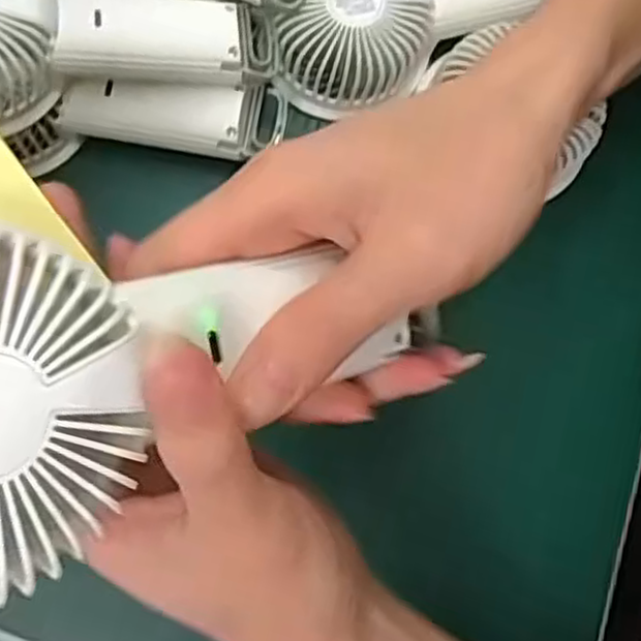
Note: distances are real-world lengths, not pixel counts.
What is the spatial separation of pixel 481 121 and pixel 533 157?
0.017 metres

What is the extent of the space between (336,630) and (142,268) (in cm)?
11.4

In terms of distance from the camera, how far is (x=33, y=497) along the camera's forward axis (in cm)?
15.4

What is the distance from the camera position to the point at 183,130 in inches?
13.69

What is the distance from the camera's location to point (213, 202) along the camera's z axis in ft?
0.657

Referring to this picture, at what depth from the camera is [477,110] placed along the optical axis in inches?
8.19

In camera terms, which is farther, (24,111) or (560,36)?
(24,111)

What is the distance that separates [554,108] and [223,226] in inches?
3.94

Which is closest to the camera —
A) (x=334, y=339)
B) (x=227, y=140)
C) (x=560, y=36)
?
(x=334, y=339)

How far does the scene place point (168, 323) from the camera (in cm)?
18.1

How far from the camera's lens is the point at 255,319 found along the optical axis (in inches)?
7.63

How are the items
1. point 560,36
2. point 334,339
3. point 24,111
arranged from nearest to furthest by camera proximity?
point 334,339 < point 560,36 < point 24,111

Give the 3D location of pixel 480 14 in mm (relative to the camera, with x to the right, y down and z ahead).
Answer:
(79, -152, 364)

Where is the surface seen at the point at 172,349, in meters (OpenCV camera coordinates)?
(-0.033, 0.006, 0.163)

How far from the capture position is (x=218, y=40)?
330mm

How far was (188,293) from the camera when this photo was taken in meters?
0.188

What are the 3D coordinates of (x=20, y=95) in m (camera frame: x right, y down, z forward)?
(-0.132, -0.099, 0.306)

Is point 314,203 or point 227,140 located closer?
point 314,203

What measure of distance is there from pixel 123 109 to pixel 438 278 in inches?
8.46

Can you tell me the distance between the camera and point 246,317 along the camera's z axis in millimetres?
193

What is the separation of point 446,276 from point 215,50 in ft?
0.641

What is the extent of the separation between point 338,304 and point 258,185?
39 mm
